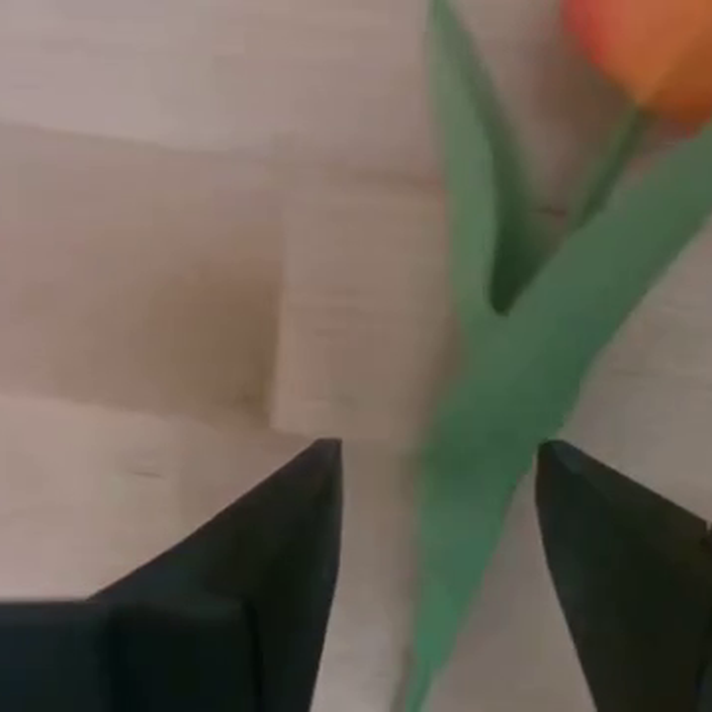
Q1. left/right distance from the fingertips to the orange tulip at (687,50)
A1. Approximately 0.029 m right.

